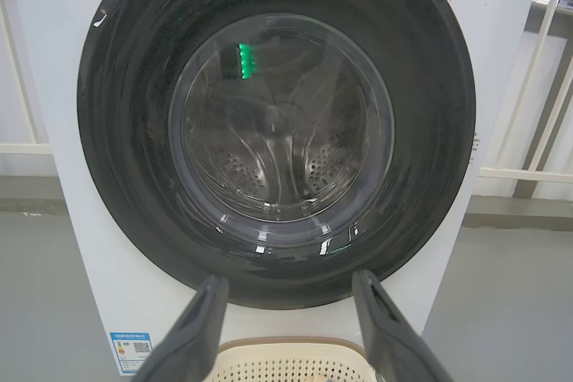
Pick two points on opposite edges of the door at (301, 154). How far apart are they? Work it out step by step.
Actual size ≈ 46.2 cm
Edges: (84, 154), (470, 154)
Size in pixels = 470 − 84 = 386 px
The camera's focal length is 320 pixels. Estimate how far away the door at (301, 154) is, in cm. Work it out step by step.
Distance from the camera = focal length × actual size ÷ size in pixels = 320 × 46.2 ÷ 386 = 38.3 cm
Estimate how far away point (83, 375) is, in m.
0.574
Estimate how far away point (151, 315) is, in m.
0.508
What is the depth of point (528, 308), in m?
0.864
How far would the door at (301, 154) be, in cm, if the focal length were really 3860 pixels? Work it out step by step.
Distance from the camera = focal length × actual size ÷ size in pixels = 3860 × 46.2 ÷ 386 = 462.0 cm
